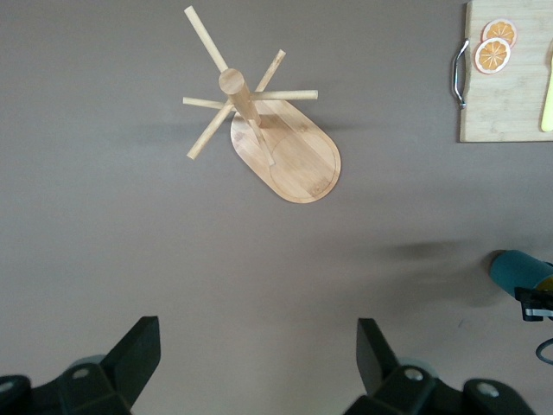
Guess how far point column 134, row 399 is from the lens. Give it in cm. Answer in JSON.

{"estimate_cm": 12.5}

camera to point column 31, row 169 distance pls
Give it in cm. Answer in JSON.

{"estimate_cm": 61.2}

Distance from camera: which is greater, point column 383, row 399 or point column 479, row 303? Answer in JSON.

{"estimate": "point column 479, row 303"}

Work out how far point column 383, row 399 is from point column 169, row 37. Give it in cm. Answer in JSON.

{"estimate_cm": 64.7}

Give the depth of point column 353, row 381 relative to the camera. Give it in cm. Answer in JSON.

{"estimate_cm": 67.1}

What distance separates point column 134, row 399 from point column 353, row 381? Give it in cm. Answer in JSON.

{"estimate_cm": 64.3}

